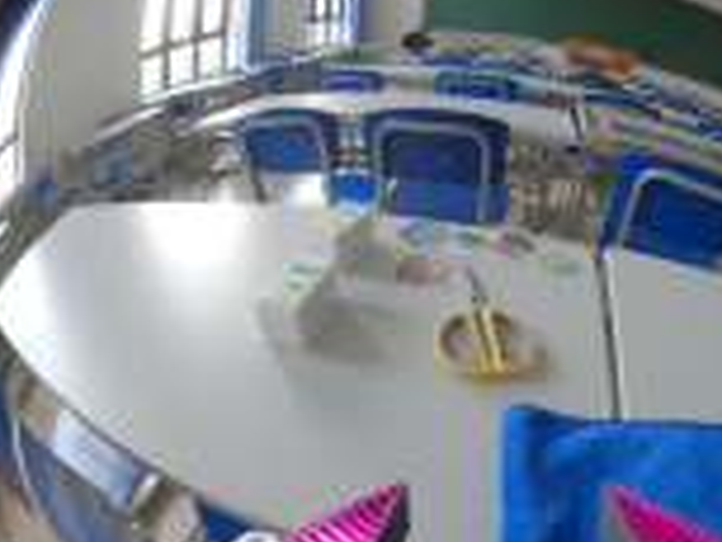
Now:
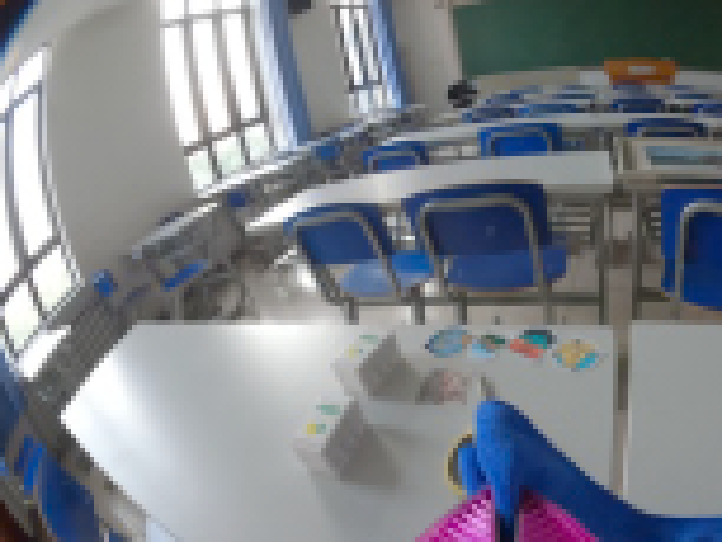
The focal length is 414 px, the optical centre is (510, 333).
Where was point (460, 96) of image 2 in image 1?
[414, 45]
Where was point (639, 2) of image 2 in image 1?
out of view
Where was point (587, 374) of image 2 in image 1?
[570, 281]
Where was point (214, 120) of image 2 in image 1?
[177, 29]
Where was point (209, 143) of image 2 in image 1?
[166, 51]
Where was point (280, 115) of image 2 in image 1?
[238, 33]
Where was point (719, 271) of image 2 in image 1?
[662, 239]
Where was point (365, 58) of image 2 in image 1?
out of view
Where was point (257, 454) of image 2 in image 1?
[201, 324]
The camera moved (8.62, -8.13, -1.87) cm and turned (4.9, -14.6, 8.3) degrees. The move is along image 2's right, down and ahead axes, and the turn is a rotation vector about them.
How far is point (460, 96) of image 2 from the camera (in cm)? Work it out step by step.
In image 1: (414, 45)
Lens distortion: too large to triangulate
Depth ≈ 576.0 cm
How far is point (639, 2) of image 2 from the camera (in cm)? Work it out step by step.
In image 1: out of view, so can't triangulate
Depth ≈ 456.5 cm
